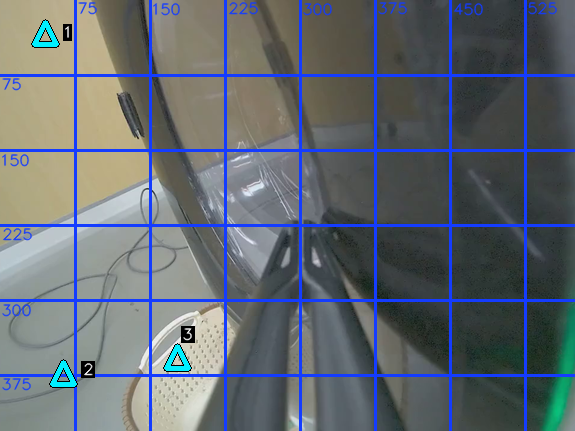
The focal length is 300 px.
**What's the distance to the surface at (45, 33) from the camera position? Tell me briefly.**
The estimated depth of the surface at (45, 33) from the camera is 0.756 m.

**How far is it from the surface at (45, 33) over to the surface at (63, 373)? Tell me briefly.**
Measured point to point, the surface at (45, 33) and the surface at (63, 373) are 0.842 m apart.

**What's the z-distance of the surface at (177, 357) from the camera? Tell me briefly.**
Relative to the camera, the surface at (177, 357) sits at a depth of 0.500 m.

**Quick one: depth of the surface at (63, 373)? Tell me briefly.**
From where the picture was taken, the surface at (63, 373) is about 0.628 m away.

